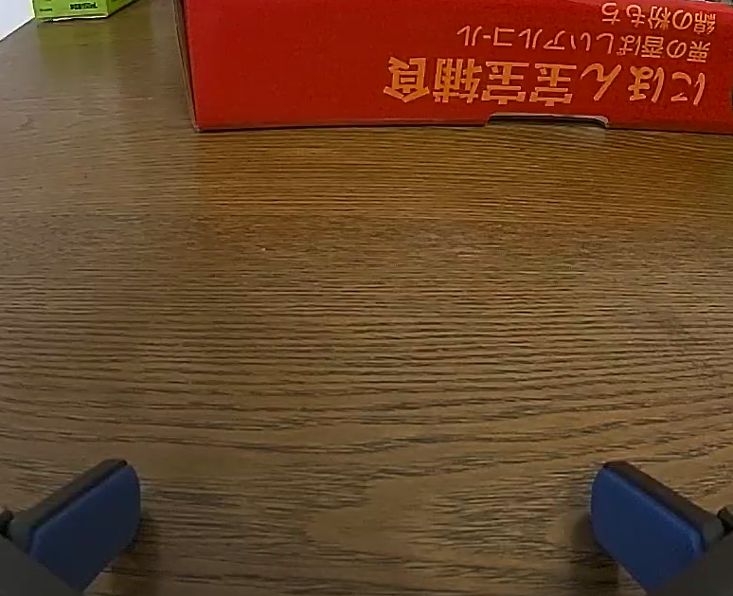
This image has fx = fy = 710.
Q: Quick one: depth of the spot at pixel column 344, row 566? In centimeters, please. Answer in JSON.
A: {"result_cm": 14.5}
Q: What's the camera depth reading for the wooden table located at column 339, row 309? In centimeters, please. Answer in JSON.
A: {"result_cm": 21.4}
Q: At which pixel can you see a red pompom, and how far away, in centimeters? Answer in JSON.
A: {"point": null, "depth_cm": null}
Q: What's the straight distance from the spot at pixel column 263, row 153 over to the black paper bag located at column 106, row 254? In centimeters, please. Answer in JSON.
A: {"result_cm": null}
